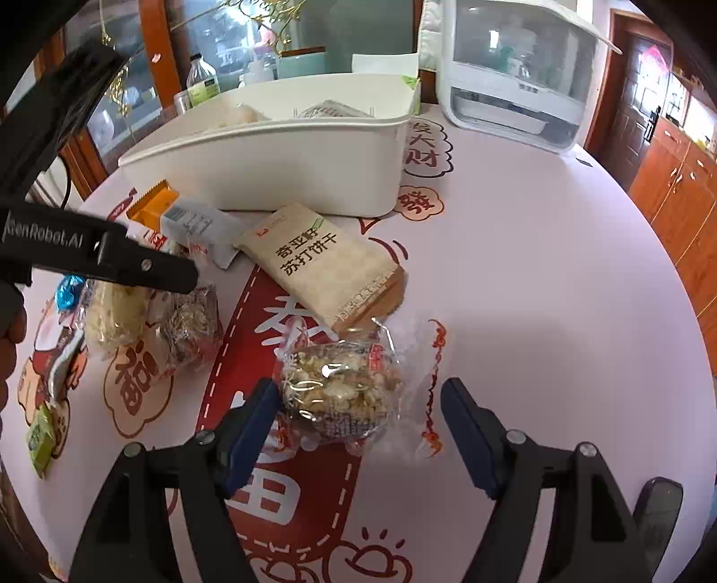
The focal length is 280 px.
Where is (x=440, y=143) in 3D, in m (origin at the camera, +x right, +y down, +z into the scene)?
(0.109, -0.221, 0.307)

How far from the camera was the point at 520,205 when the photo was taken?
22.9cm

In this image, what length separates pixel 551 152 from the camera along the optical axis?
1.078ft

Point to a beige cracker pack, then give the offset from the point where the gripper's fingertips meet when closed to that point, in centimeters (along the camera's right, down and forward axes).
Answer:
[327,262], offset (-2.1, -6.5, 4.0)

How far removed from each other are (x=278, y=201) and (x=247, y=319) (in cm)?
10.7

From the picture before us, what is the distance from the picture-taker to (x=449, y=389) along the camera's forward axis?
10.2 cm

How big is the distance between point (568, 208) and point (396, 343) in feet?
0.888

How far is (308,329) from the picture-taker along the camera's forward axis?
159 mm

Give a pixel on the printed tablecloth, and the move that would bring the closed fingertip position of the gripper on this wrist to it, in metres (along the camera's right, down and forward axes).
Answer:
[537,291], offset (0.130, -0.049, 0.041)

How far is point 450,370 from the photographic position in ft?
0.467

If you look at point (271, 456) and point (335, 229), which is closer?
point (271, 456)

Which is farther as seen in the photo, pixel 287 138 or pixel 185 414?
pixel 287 138

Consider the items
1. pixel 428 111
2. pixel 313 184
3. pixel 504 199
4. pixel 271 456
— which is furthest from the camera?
pixel 428 111

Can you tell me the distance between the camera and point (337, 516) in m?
0.102

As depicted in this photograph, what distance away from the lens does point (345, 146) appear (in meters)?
0.155

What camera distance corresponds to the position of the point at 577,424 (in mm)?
116

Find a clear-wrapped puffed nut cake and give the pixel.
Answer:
[340, 390]

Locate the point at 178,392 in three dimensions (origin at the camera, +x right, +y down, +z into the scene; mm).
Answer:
(-112, 52, 137)

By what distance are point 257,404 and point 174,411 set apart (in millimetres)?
90

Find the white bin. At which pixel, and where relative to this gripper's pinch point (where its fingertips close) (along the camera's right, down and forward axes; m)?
[287,157], offset (-0.053, -0.144, 0.040)

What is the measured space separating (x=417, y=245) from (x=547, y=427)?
0.153 metres
